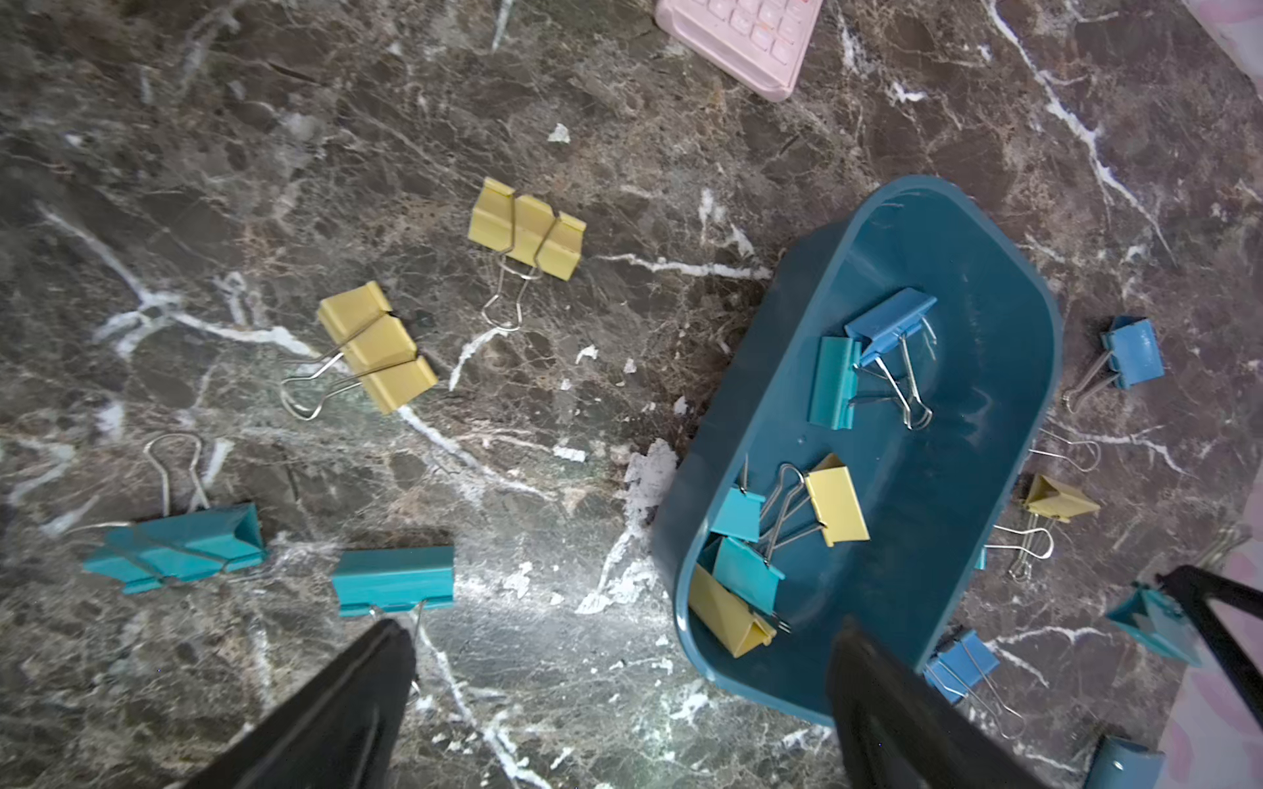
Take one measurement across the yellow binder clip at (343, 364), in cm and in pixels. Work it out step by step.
True size ≈ 6.2 cm
Edges: (282, 404), (403, 327)
Size in pixels = √((403 − 282)² + (404 − 327)²) = 143 px
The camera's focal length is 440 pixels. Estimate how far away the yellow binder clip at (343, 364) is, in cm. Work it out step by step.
Distance from the camera = focal length × true size ÷ size in pixels = 440 × 6.2 ÷ 143 = 19.1 cm
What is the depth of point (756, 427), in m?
0.19
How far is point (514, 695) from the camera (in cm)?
24.4
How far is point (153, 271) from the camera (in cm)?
17.9
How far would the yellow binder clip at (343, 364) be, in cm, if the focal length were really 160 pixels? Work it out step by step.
Distance from the camera = focal length × true size ÷ size in pixels = 160 × 6.2 ÷ 143 = 6.9 cm
